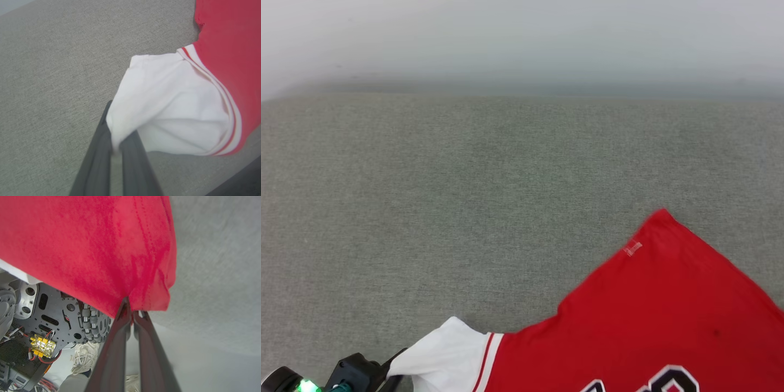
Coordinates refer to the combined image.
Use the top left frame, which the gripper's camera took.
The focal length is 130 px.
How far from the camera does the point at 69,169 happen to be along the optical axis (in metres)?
0.14

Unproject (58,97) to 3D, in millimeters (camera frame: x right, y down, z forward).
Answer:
(-95, -1, 171)

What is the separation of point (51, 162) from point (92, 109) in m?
0.07

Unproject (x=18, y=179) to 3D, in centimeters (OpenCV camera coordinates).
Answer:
(-12.6, 9.3, 14.1)

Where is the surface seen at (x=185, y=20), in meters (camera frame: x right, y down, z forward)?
(0.086, -0.121, 0.206)

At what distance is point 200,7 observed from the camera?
0.21 metres

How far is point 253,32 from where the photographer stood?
0.19 metres

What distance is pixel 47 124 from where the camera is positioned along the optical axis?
0.16 metres

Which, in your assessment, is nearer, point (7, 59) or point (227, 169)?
point (227, 169)

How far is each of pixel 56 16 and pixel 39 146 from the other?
0.803ft

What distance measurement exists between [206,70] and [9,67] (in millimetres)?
288

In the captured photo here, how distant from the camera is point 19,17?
0.885 ft

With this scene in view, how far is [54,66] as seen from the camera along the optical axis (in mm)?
192

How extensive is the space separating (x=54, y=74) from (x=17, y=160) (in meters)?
0.12

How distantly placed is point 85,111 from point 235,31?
235mm

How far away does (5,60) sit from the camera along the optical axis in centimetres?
21.0

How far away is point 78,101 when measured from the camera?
0.550 ft

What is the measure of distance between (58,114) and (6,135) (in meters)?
0.07

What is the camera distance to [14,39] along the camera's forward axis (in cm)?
23.2

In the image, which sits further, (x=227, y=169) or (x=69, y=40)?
(x=69, y=40)
